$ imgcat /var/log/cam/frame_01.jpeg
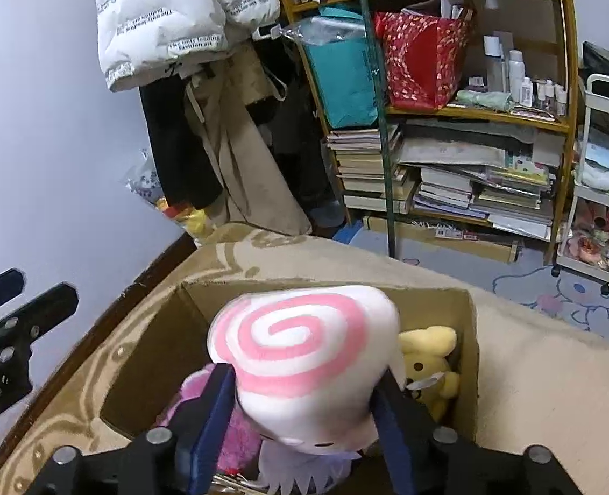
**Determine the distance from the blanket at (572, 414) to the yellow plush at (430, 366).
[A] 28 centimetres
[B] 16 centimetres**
B

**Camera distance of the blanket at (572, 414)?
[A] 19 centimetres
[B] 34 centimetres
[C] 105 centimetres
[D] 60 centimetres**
A

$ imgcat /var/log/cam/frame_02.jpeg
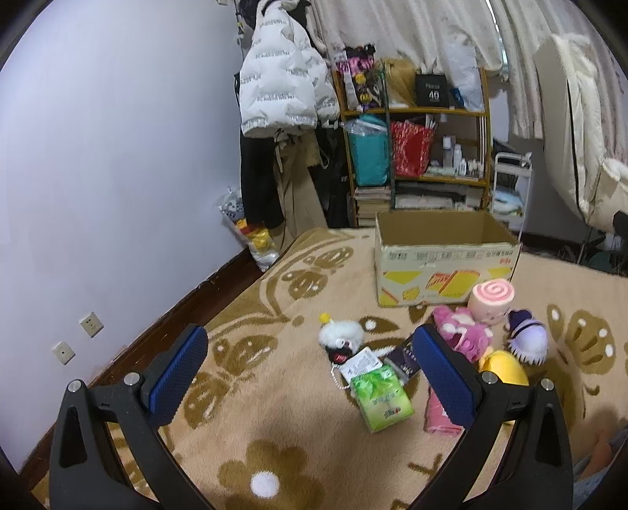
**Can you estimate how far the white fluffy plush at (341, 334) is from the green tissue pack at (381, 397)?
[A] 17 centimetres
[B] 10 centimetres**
B

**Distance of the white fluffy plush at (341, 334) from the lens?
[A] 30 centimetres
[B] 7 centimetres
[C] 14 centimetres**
A

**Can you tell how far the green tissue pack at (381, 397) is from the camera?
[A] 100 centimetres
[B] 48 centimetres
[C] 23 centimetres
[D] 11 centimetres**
C

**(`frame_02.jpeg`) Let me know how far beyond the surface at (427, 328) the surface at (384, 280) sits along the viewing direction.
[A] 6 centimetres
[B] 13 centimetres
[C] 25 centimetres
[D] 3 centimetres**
C

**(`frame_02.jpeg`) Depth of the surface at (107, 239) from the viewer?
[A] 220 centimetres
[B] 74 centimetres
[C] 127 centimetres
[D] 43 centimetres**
B

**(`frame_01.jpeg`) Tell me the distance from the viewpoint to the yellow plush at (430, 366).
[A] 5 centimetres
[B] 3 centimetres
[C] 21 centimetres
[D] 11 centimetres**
C

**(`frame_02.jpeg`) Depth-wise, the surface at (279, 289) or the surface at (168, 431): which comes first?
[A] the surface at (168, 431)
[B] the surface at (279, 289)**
A

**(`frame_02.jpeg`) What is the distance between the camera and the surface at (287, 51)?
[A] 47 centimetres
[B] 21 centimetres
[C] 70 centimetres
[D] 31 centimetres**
C

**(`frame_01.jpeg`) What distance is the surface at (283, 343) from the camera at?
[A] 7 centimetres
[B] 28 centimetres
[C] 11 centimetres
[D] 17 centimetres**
C

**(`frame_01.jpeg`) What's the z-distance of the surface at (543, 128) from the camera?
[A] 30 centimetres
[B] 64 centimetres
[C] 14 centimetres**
B

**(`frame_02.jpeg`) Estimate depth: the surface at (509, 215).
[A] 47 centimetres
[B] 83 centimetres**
B

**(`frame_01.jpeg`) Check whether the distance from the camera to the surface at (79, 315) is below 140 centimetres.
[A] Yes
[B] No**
A

